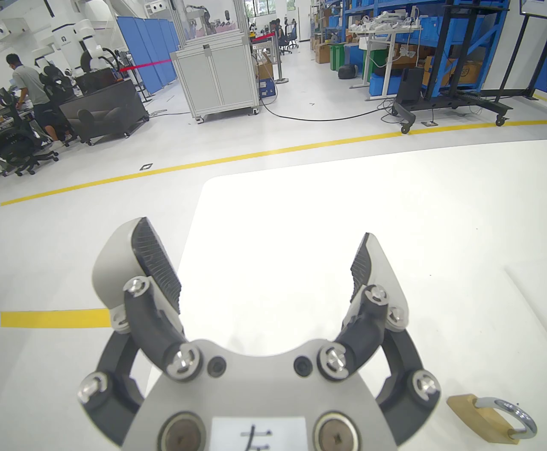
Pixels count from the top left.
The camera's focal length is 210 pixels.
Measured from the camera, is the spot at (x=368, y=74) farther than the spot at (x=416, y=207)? yes
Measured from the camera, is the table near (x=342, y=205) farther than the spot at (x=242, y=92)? no
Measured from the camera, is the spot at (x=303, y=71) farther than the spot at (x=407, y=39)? yes
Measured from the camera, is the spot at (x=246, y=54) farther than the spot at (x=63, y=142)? no
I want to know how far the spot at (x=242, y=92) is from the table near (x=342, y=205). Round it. 3.1 metres
